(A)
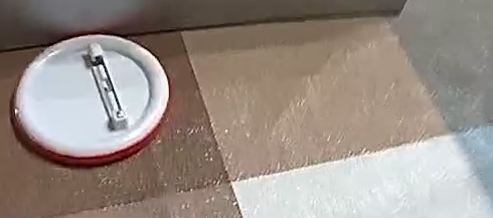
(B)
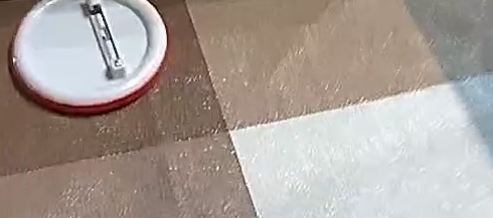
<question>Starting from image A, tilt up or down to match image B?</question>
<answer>down</answer>
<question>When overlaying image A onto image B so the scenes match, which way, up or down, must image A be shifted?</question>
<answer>up</answer>
